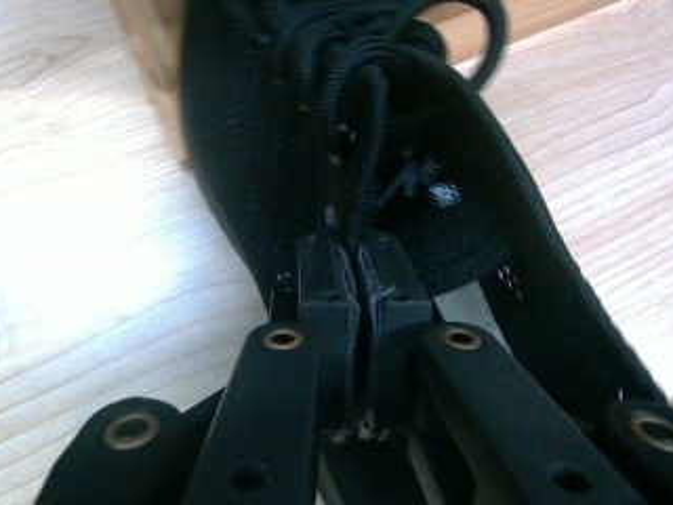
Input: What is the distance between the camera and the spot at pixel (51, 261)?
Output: The camera is 18.8 centimeters from the spot at pixel (51, 261).
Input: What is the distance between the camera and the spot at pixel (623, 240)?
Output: The camera is 21.9 centimeters from the spot at pixel (623, 240).
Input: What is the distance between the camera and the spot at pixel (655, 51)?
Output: The camera is 25.7 centimeters from the spot at pixel (655, 51).
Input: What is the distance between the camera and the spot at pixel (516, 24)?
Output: The camera is 24.7 centimeters from the spot at pixel (516, 24).
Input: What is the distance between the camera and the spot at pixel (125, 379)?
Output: The camera is 17.6 centimeters from the spot at pixel (125, 379).
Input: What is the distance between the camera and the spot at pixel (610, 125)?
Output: The camera is 23.9 centimeters from the spot at pixel (610, 125).
